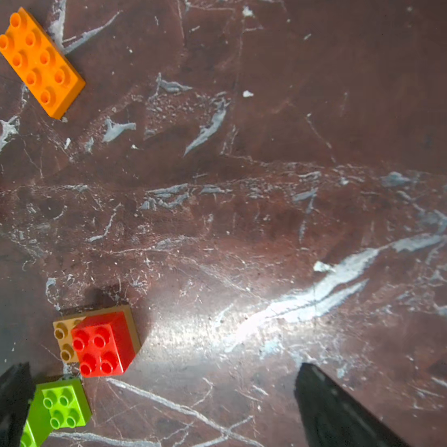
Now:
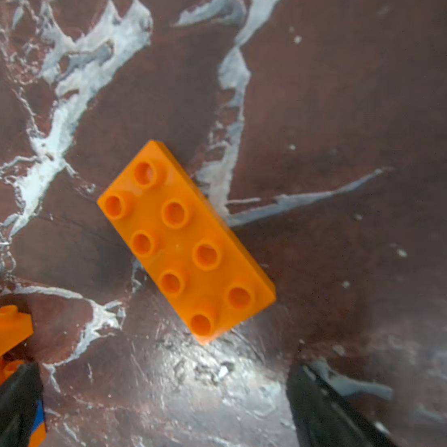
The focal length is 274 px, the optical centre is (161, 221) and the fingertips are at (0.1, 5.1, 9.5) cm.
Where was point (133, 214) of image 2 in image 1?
[11, 44]
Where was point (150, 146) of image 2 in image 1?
[20, 10]
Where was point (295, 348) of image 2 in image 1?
[97, 115]
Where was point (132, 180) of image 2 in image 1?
[10, 26]
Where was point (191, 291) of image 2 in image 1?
[39, 81]
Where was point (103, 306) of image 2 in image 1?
[7, 121]
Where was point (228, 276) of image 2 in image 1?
[54, 66]
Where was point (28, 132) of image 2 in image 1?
out of view
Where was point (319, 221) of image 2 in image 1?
[100, 43]
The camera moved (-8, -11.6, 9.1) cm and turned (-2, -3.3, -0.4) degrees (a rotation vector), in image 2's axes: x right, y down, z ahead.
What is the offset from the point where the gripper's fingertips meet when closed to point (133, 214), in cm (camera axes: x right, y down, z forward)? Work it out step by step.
Same point in image 1: (11, 44)
Lens distortion: small, but non-square pixels can throw off triangulation
Depth ≈ 9.9 cm
Right of the camera = (x - centre x) * depth / focal length = (133 - 161) * 9.9 / 274 = -1.0 cm
Down from the camera = (y - centre y) * depth / focal length = (214 - 221) * 9.9 / 274 = -0.3 cm
Offset = (right, down, depth) - fingertips = (-1.0, -0.3, 9.9) - (0.1, 5.1, 9.5) = (-1.1, -5.4, 0.4) cm
Is that point where the fingertips would close? no
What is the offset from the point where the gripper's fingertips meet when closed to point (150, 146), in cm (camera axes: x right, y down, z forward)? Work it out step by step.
Same point in image 1: (20, 10)
Lens distortion: small, but non-square pixels can throw off triangulation
Depth ≈ 9.3 cm
Right of the camera ≈ -0.4 cm
Down from the camera ≈ -2.4 cm
Offset = (right, down, depth) - fingertips = (-0.4, -2.4, 9.3) - (0.1, 5.1, 9.5) = (-0.5, -7.5, -0.2) cm
Is that point where the fingertips would close? no
